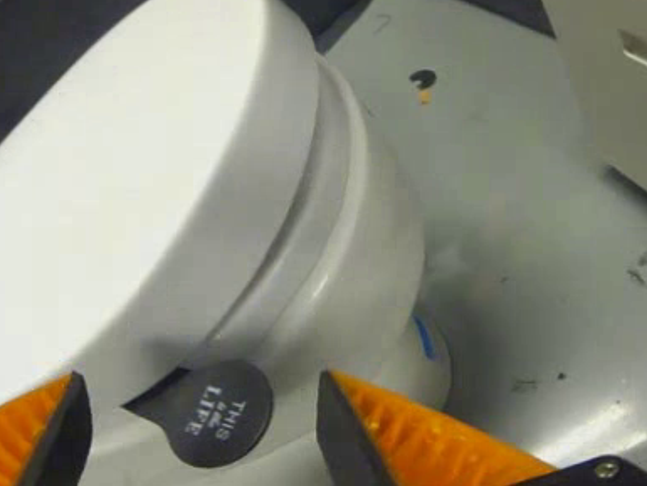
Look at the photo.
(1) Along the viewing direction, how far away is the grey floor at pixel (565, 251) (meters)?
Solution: About 0.53 meters.
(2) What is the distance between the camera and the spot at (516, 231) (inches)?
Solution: About 22 inches.
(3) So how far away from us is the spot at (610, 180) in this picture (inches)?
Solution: About 21 inches.
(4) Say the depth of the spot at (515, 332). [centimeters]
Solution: About 51 centimeters.
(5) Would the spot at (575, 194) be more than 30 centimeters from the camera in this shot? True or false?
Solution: True.
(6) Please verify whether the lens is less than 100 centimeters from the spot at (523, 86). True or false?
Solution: True.
